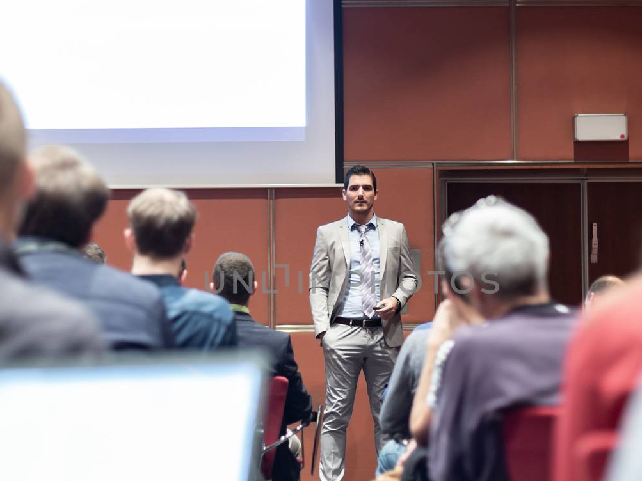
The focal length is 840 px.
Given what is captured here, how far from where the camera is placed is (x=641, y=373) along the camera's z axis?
2.70 feet

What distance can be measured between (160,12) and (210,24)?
347 mm

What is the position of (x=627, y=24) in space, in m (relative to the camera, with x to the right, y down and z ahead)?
(2.12, -1.49, 5.79)

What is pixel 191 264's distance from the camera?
5.72 meters

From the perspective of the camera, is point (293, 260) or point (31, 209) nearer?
point (31, 209)

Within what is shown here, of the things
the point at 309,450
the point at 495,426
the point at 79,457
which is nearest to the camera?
the point at 79,457

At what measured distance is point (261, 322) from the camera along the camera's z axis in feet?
18.7

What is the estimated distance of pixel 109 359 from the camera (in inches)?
37.4

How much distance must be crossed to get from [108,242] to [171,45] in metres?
1.40

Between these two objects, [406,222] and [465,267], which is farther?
[406,222]

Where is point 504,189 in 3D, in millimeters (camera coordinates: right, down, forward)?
(1327, -372, 6044)

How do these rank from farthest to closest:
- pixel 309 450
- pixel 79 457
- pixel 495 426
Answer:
pixel 309 450
pixel 495 426
pixel 79 457

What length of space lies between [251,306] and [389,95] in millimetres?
1732

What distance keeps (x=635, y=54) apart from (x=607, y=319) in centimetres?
543

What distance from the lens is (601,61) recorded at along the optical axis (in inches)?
228

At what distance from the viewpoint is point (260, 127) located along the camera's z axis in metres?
5.73

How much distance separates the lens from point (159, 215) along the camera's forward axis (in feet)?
7.66

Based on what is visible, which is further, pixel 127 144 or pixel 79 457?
pixel 127 144

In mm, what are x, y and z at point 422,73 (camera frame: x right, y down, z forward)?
(700, -1153, 5817)

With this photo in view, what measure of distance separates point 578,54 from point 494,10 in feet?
2.15

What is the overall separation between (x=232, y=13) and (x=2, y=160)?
4.90m

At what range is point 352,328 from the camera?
17.2ft

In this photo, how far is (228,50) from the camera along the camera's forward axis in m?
5.77
